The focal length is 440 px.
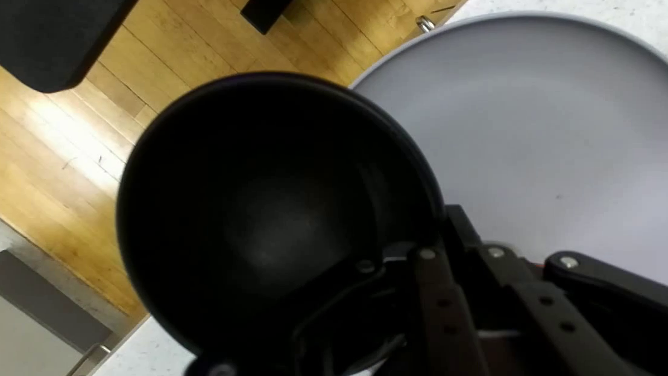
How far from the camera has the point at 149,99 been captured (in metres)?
1.21

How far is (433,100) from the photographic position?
0.851 ft

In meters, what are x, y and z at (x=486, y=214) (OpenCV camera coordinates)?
(0.098, 0.017, 0.278)

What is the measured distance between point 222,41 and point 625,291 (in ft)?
3.78

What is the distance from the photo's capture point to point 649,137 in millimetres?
249

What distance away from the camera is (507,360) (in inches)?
3.47

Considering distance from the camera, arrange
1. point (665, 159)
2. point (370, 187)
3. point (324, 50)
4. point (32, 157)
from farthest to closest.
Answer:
1. point (32, 157)
2. point (324, 50)
3. point (665, 159)
4. point (370, 187)

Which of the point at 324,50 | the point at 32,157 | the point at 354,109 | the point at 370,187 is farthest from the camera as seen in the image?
the point at 32,157

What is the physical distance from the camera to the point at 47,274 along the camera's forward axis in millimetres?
1439

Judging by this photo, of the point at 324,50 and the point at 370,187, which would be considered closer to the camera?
the point at 370,187

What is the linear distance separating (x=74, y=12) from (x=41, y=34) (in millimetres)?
25

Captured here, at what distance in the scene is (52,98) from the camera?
1228 mm

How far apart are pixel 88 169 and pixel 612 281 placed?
4.654ft

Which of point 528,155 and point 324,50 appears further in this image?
point 324,50

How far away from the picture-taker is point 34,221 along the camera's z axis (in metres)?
1.37

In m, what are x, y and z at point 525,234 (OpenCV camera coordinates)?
(0.124, 0.030, 0.280)

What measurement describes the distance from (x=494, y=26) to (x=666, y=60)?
0.09 meters

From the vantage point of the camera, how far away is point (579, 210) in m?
0.27

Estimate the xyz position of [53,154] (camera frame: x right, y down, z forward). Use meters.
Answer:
(-0.788, -0.093, 1.289)

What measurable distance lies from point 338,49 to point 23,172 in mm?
973

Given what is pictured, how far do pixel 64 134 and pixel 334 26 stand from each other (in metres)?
0.81

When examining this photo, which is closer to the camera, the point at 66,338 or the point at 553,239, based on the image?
the point at 553,239

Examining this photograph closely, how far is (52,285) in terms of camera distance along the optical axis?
144.6 centimetres
